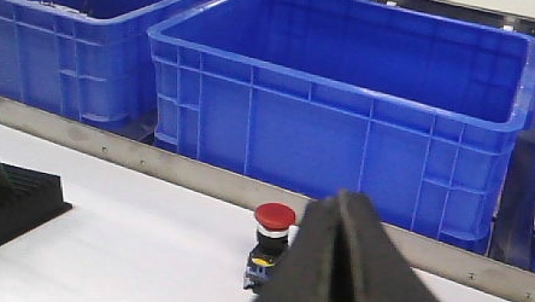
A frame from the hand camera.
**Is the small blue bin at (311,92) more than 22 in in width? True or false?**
False

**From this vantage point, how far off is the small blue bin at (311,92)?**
The small blue bin at (311,92) has a depth from the camera of 24.6 in.

